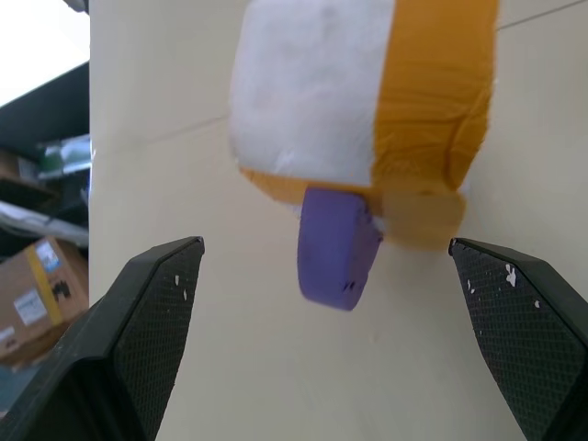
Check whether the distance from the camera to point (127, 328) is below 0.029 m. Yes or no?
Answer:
No
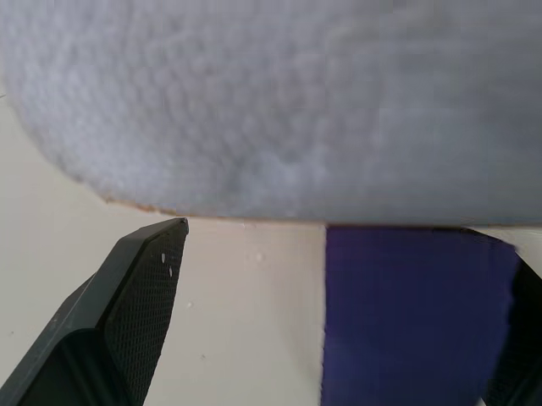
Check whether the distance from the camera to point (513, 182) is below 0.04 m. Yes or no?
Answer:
No
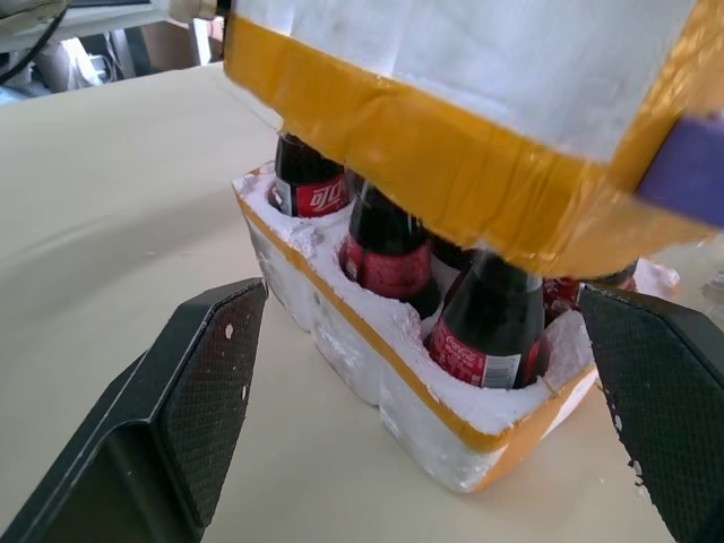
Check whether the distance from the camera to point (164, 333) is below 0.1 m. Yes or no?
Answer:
Yes
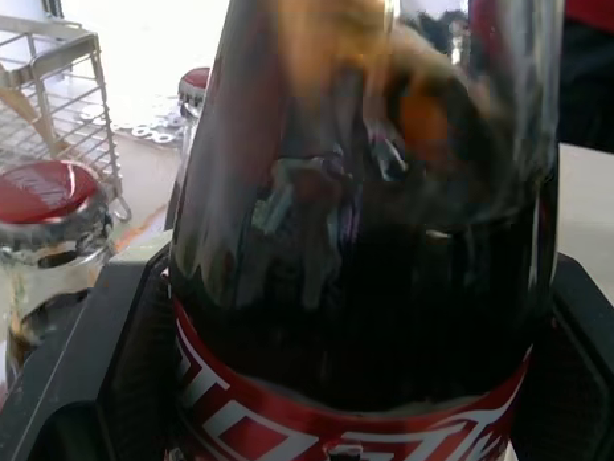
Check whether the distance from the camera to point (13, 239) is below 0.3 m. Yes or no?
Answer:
Yes
